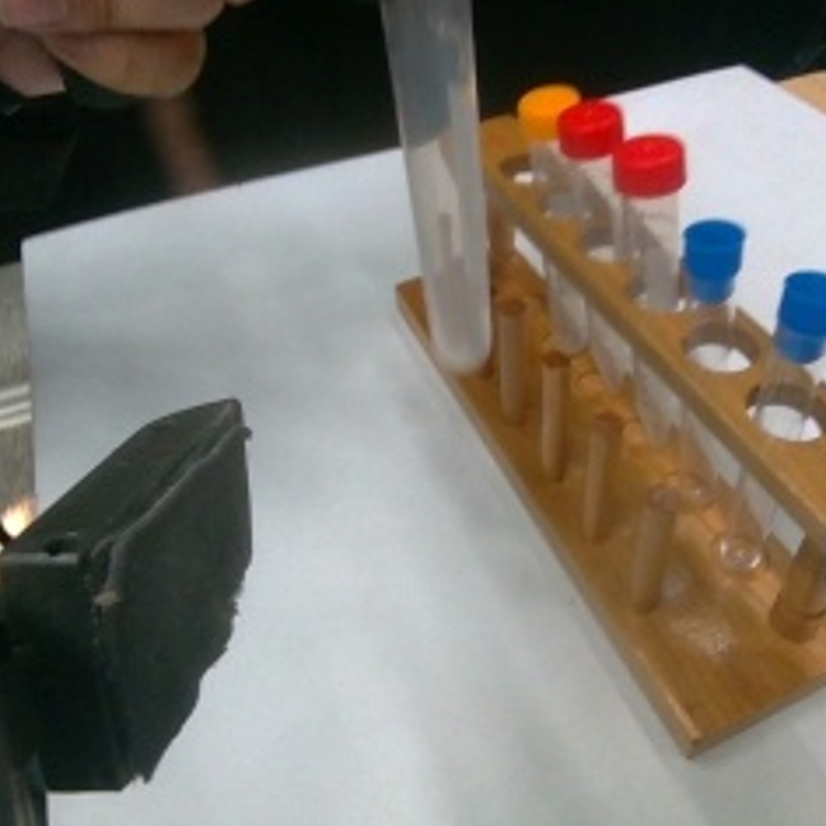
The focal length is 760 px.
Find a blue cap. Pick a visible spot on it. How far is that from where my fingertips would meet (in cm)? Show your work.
Where the fingertips would meet: pixel (524, 449), depth ≈ 11.2 cm
Blue cap: pixel (715, 236), depth ≈ 20.5 cm
Ahead = object depth - fingertip depth = 20.5 - 11.2 = 9.3 cm
Right of the fingertips ≈ 5.9 cm
Down from the fingertips ≈ -5.2 cm
Distance = √(ahead² + right² + down²) = √(9.3² + 5.9² + (-5.2)²) = 12.2 cm
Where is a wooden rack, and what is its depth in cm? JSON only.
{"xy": [736, 642], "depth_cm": 23.7}
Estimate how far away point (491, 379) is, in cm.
32.1
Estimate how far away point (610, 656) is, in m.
0.25
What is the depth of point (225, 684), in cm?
25.1
